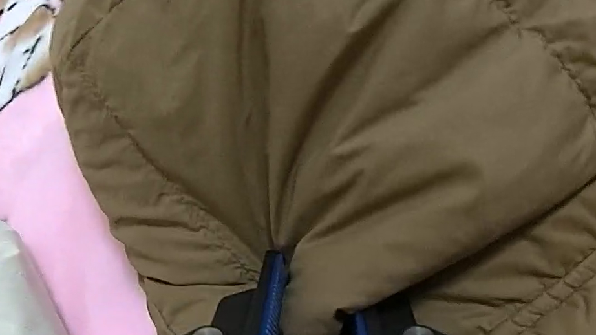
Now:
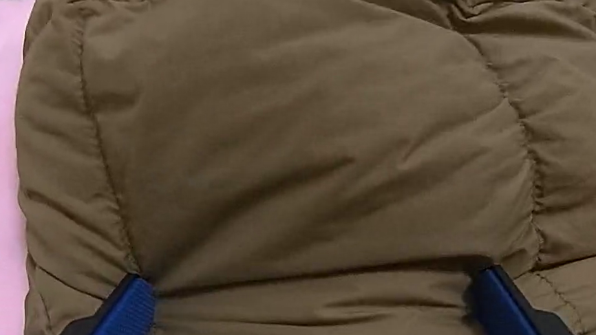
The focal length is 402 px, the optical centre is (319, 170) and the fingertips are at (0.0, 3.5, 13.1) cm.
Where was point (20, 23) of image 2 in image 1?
[49, 104]
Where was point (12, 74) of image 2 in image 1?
[63, 147]
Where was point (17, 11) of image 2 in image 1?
[40, 96]
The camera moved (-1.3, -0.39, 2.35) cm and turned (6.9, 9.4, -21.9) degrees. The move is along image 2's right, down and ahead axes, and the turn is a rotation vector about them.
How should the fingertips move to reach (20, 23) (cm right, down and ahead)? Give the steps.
Same point in image 1: (49, 104)
Lens distortion: too large to triangulate
Depth by eye ≈ 18.3 cm
Right of the camera ≈ -18.5 cm
Down from the camera ≈ -9.1 cm
Offset = (right, down, depth) - fingertips = (-18.5, -9.1, 18.3) - (0.0, 3.5, 13.1) = (-18.5, -12.6, 5.2) cm
Is that point where the fingertips would close? no
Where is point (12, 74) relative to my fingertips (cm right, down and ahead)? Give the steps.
Same point in image 1: (63, 147)
Lens distortion: too large to triangulate
Depth by eye ≈ 16.1 cm
Right of the camera ≈ -16.2 cm
Down from the camera ≈ -5.1 cm
Offset = (right, down, depth) - fingertips = (-16.2, -5.1, 16.1) - (0.0, 3.5, 13.1) = (-16.2, -8.6, 3.0) cm
Is that point where the fingertips would close? no
